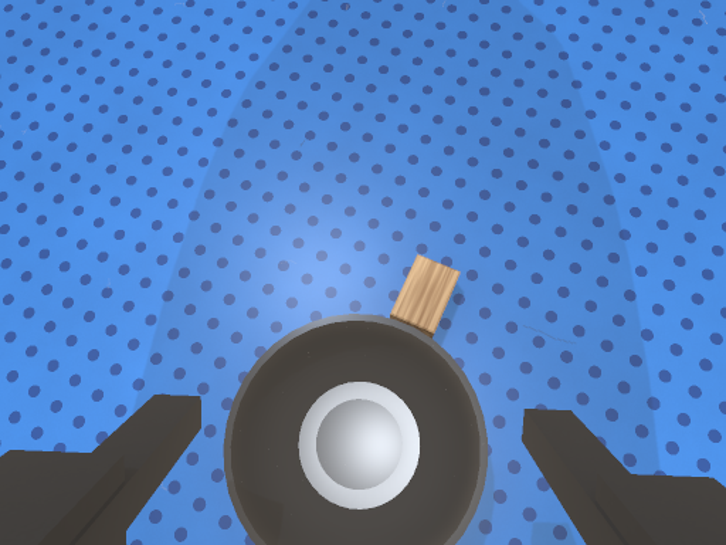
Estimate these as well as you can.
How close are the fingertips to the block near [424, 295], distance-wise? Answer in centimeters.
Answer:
roughly 10.5 centimeters
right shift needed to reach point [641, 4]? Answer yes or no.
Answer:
yes
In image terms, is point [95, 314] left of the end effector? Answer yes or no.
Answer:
yes
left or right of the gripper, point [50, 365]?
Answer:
left
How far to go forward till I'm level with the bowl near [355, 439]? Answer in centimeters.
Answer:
roughly 8.4 centimeters
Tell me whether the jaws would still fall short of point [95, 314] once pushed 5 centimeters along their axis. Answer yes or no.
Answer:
yes
